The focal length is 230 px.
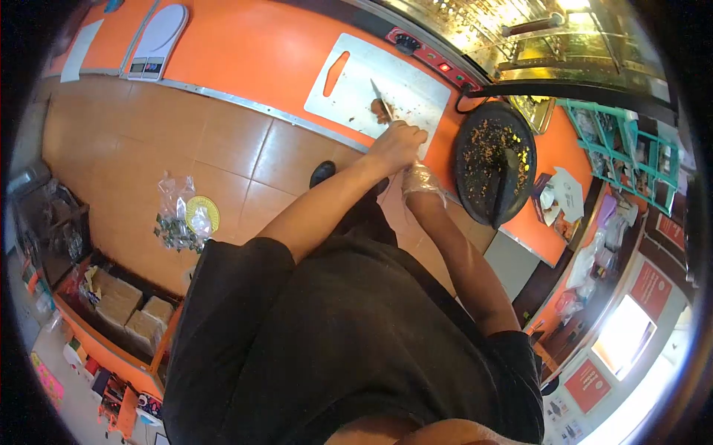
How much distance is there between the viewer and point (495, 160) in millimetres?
518

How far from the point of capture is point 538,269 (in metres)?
1.092

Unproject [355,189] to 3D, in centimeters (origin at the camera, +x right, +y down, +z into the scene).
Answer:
(0.2, -6.3, 37.7)

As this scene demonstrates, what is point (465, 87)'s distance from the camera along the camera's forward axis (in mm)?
405

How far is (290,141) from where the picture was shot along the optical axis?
115.5cm

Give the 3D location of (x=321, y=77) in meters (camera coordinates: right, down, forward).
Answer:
(-0.068, -0.313, 0.397)

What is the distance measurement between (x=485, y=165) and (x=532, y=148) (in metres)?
0.216

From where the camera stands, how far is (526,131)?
1.618 feet

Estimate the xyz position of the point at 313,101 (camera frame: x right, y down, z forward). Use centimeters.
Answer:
(-8.3, -26.0, 41.2)

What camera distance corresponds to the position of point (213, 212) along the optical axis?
3.957 feet

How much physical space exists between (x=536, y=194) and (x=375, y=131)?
23.95 inches

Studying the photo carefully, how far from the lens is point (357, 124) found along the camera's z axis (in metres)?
0.450

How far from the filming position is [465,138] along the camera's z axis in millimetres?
471

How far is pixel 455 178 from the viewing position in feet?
1.635
